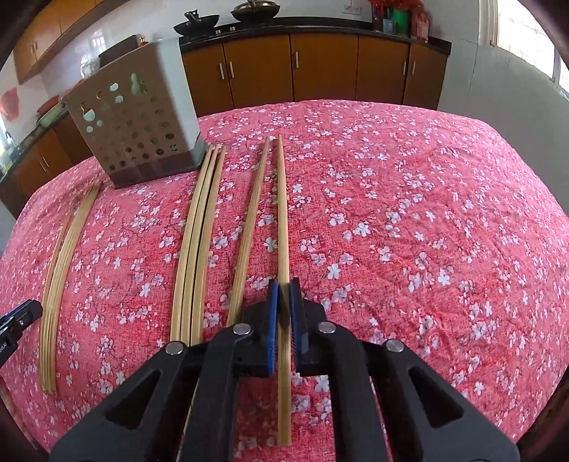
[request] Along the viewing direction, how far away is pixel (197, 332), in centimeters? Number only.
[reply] 10.8
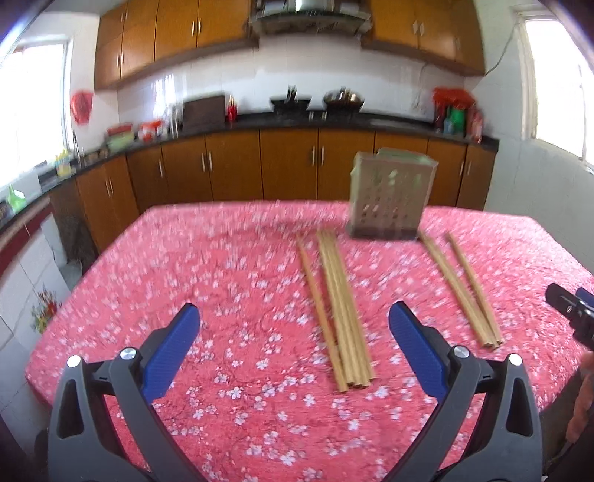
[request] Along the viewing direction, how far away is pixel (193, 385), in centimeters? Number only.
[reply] 15.8
